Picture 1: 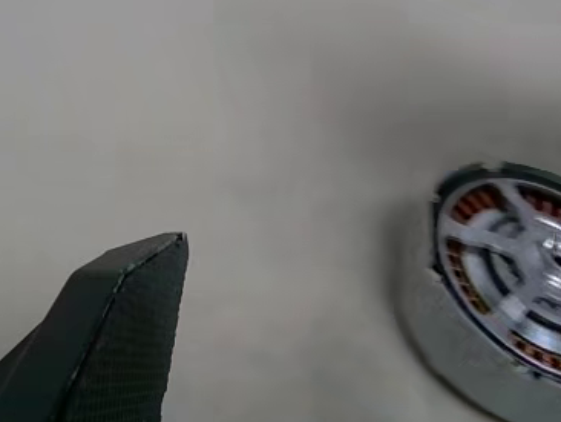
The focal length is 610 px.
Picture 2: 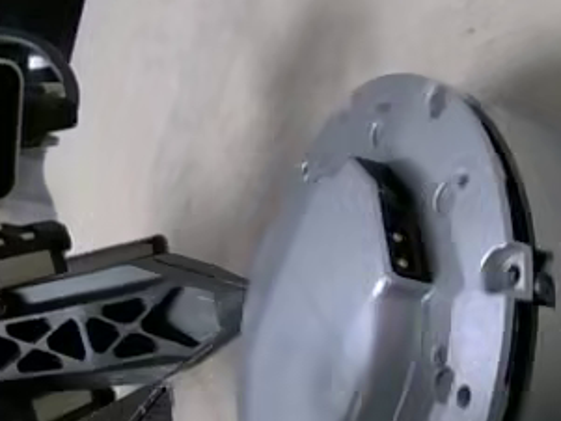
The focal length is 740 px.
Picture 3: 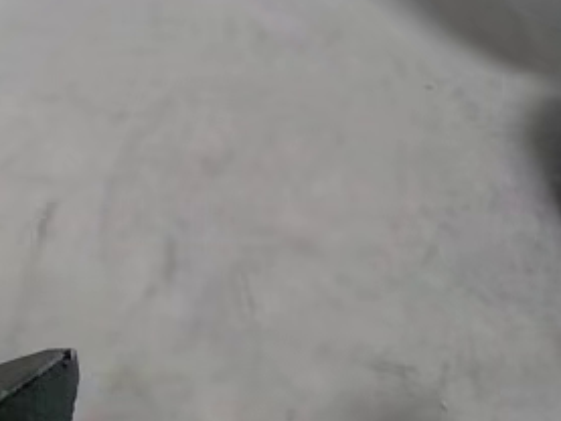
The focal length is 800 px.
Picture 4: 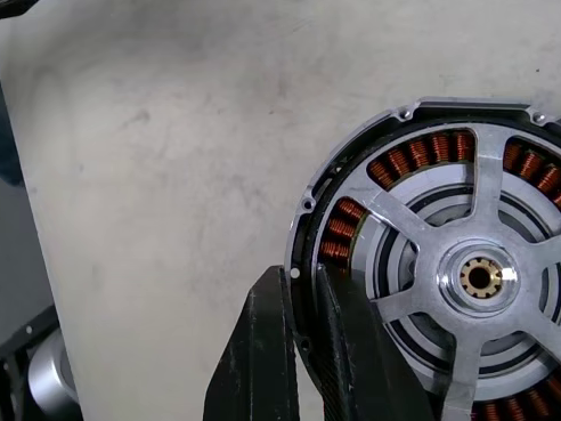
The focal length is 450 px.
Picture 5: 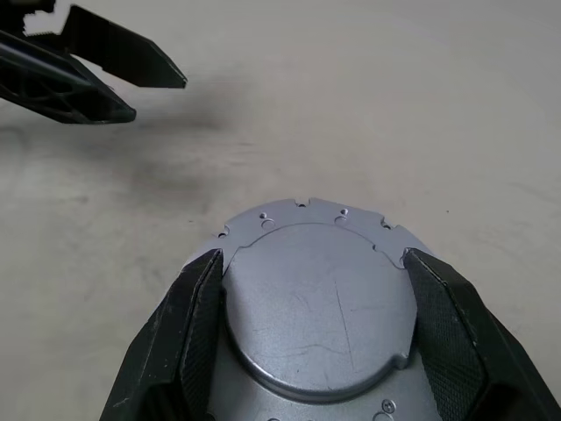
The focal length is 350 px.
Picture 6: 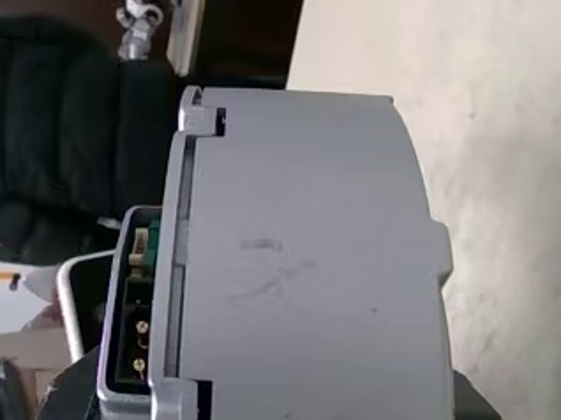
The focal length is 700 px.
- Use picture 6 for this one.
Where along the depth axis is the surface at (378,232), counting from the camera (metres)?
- 0.074m
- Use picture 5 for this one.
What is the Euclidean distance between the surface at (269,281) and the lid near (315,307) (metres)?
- 0.015m
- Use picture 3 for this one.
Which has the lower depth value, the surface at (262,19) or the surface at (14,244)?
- The surface at (14,244)
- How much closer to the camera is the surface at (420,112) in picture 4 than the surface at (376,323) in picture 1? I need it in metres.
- 0.064m
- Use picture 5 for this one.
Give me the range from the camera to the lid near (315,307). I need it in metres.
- 0.093m
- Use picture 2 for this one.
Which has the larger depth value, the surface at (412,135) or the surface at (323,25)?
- The surface at (323,25)
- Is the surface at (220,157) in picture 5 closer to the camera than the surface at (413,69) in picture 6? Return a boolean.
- True
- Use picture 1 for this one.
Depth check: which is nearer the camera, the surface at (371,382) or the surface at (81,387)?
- The surface at (81,387)
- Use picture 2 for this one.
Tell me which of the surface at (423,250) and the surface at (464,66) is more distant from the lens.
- The surface at (464,66)
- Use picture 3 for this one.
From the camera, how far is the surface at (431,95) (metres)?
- 0.191m
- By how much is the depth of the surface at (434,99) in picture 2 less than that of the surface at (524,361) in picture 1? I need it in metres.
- 0.038m
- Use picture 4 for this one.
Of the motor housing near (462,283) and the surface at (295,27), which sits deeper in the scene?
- The surface at (295,27)
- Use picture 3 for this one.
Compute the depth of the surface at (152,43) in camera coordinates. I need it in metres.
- 0.170m
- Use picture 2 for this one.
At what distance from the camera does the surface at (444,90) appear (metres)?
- 0.103m
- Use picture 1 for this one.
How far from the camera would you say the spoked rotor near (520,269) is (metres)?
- 0.159m
